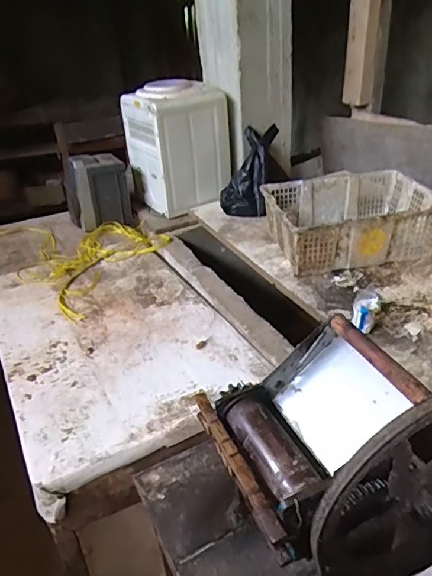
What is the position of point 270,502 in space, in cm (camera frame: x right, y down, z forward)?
(5.9, 23.2, 49.9)

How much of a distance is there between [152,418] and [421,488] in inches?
22.67

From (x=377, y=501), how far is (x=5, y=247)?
1.55 m

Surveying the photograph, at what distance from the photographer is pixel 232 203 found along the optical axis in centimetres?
164.9

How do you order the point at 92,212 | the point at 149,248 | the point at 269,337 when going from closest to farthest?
1. the point at 269,337
2. the point at 149,248
3. the point at 92,212

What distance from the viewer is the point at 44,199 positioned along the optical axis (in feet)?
8.94

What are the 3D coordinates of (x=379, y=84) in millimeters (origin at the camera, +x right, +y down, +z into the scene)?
(652, -812, 1834)

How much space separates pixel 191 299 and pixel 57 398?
46.4 cm

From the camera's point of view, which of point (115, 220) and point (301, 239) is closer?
point (301, 239)

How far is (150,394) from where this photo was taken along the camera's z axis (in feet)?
3.27

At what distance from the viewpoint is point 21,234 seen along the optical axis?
173.6 cm

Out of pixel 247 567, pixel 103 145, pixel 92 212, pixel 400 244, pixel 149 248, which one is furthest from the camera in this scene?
pixel 103 145

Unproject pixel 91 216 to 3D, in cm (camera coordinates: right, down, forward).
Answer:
(-49.5, -28.3, 182.9)

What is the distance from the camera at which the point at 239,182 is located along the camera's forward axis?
1.64 metres

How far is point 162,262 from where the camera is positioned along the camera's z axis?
4.964 feet

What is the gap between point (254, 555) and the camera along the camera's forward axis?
26.49 inches

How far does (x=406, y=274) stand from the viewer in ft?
4.21

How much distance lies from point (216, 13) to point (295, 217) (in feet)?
2.57

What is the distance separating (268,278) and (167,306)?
0.981 ft

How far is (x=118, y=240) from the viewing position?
1.68 meters

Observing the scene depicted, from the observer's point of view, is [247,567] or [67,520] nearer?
[247,567]

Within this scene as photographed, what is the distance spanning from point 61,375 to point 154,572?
0.61m

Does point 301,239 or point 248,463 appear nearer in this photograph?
point 248,463
